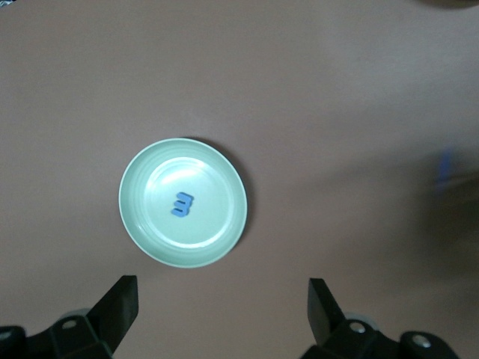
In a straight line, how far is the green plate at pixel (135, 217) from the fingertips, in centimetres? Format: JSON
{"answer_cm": 33.6}
